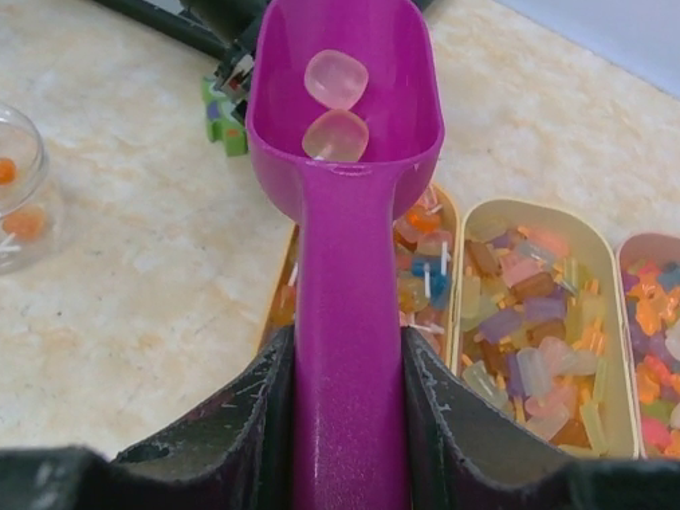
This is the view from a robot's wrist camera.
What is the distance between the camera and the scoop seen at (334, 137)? 20.1 centimetres.
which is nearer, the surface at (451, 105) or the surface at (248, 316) The surface at (248, 316).
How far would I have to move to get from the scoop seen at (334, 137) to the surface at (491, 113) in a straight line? 33.3 centimetres.
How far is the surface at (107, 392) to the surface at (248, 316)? 8.8 centimetres.
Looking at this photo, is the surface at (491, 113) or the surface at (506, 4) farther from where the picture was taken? The surface at (506, 4).
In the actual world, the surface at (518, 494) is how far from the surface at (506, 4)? 67.5 centimetres.
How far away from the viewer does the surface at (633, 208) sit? 45.1 centimetres.
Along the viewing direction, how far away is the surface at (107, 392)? 31.8 centimetres.
